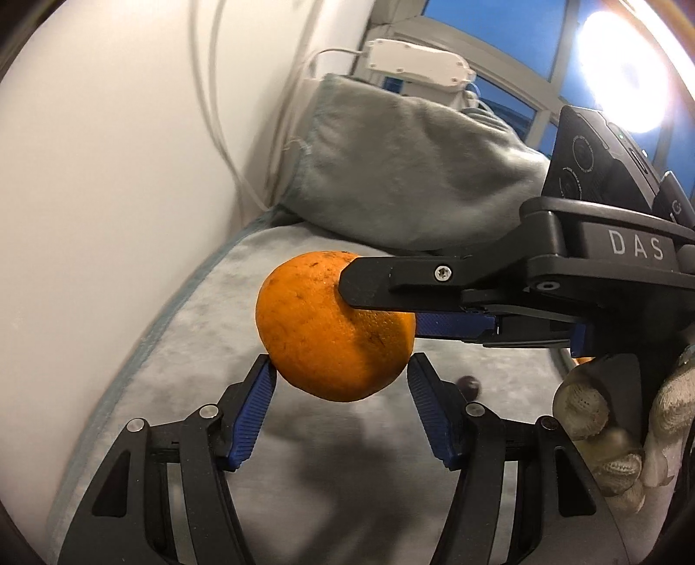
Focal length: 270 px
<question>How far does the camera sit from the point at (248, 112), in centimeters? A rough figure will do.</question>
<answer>It's about 20 centimeters away.</answer>
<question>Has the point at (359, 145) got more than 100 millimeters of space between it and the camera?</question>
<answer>Yes.</answer>
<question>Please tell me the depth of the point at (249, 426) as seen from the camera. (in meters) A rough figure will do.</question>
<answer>0.08 meters, roughly.</answer>
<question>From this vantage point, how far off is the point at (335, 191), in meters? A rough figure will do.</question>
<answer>It's 0.28 meters away.</answer>
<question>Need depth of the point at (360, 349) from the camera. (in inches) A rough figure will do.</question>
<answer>That's 4 inches.</answer>
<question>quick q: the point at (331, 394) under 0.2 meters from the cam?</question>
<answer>Yes.</answer>
